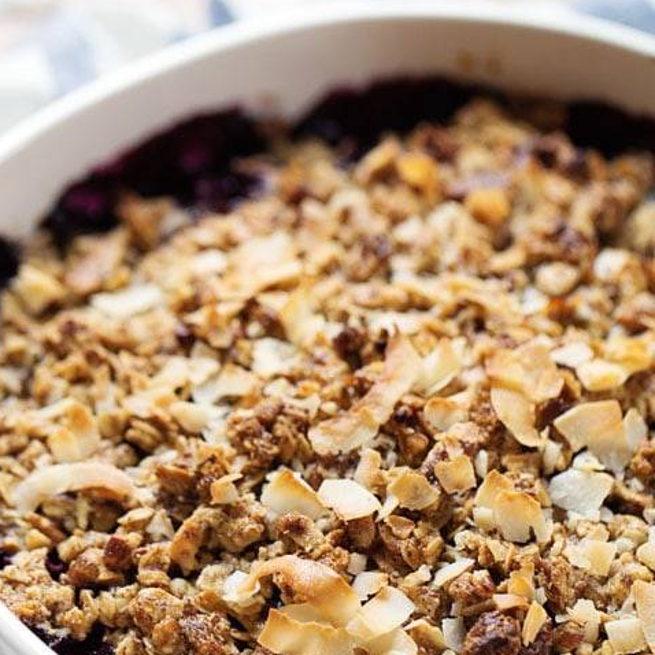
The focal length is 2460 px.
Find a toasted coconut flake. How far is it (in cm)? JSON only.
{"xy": [370, 403], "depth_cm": 56.8}
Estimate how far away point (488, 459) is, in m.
0.56
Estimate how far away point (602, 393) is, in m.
0.58
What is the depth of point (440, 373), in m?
0.57
